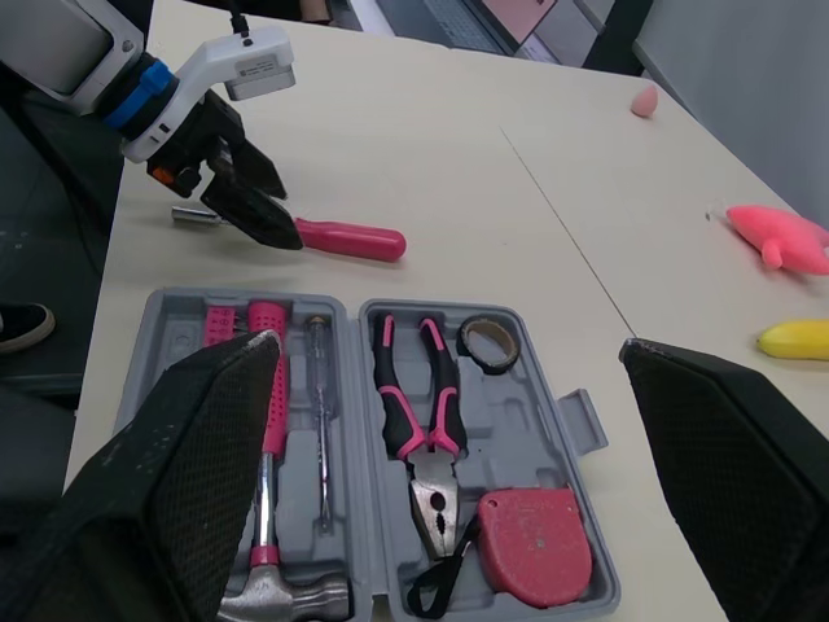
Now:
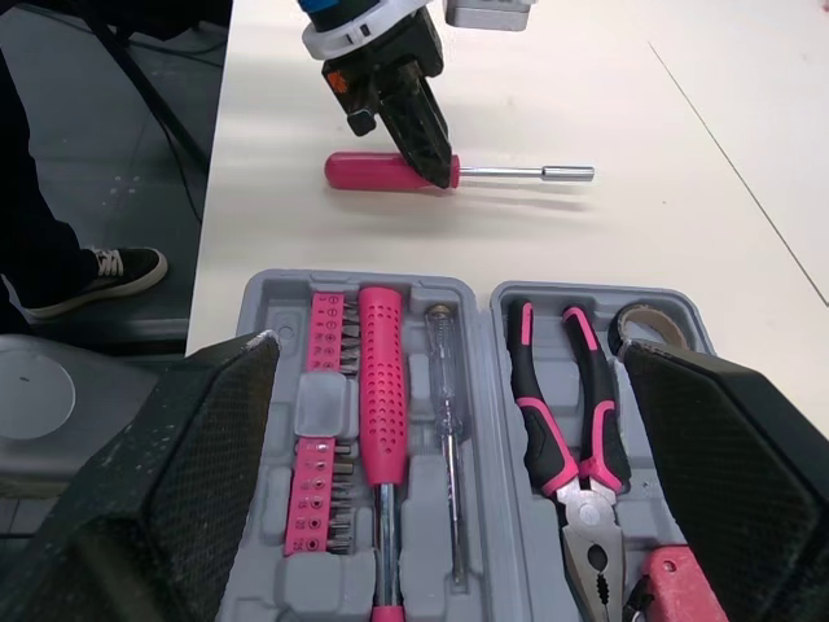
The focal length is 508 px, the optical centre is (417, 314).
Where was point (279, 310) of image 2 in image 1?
[176, 323]
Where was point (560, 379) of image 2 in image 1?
[415, 375]
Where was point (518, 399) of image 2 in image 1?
[379, 388]
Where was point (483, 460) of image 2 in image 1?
[348, 432]
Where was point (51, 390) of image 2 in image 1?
out of view
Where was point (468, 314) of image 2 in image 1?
[339, 324]
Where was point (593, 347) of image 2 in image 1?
[441, 348]
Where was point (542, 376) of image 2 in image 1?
[400, 372]
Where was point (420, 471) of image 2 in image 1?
[295, 442]
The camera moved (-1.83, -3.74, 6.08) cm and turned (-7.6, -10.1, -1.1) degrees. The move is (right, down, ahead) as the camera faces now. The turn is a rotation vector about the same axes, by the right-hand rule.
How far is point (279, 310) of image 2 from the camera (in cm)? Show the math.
Match in image 1: (176, 323)
Lens distortion: small
With the camera's turn undone = (176, 323) rotated by (7.6, 10.1, 1.1) degrees = (278, 253)
Parallax in y = 253 - 310 = -57 px
Pixels from centre = 253 - 314 = -61 px
Depth = (focal length * move down - pixels from centre * move ahead) / parallax = (508 * (-3.74) - (-61) * 6.08) / (-57) = (-1899.92 - (-370.88)) / (-57) = -1529.04 / (-57) = 26.8 cm
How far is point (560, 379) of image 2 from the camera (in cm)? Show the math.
Match in image 1: (415, 375)
Lens distortion: small
With the camera's turn undone = (415, 375) rotated by (7.6, 10.1, 1.1) degrees = (505, 308)
Parallax in y = 308 - 379 = -71 px
Pixels from centre = 308 - 314 = -6 px
Depth = (focal length * move down - pixels from centre * move ahead) / parallax = (508 * (-3.74) - (-6) * 6.08) / (-71) = (-1899.92 - (-36.48)) / (-71) = -1863.44 / (-71) = 26.2 cm
